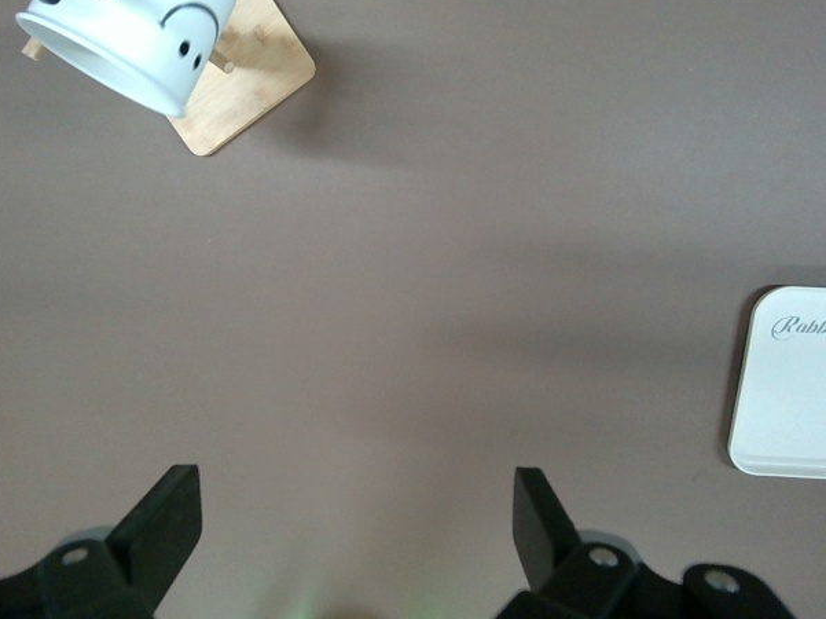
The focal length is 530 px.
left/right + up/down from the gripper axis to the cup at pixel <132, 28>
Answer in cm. 12.2 left and 18.9 up
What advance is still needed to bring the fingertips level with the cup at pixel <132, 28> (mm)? 123
